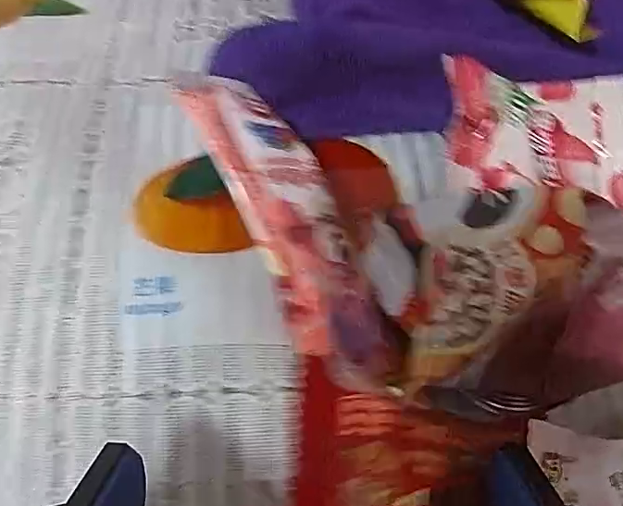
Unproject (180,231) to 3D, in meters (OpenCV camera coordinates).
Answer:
(-0.039, -0.007, 0.165)

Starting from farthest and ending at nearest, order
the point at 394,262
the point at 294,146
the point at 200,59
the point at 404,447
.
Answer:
the point at 200,59 > the point at 294,146 > the point at 394,262 > the point at 404,447

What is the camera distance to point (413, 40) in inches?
6.81

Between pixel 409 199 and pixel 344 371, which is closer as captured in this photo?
pixel 344 371

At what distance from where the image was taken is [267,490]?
0.130 m

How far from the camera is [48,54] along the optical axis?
204mm

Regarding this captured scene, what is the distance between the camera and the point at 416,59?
0.572ft

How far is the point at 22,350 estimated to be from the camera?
0.463 ft

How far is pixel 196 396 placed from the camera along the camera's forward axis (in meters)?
0.140

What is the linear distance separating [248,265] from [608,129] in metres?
0.131

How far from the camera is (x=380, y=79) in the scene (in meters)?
0.177

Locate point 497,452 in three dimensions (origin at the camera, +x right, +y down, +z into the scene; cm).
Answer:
(3.7, 3.9, 10.3)

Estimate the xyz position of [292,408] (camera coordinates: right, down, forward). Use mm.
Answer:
(-5, 39, 141)

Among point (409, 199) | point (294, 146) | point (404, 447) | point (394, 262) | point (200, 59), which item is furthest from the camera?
point (200, 59)

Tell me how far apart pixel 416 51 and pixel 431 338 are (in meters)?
0.106

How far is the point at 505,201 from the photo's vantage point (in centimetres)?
11.7

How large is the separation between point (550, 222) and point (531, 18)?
0.177m

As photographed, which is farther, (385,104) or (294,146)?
(385,104)

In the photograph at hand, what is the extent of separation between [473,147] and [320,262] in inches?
2.61

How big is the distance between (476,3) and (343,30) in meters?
0.113

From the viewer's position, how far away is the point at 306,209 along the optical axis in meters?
0.142

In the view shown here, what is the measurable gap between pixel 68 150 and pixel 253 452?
11.7 centimetres

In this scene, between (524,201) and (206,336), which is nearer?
(524,201)
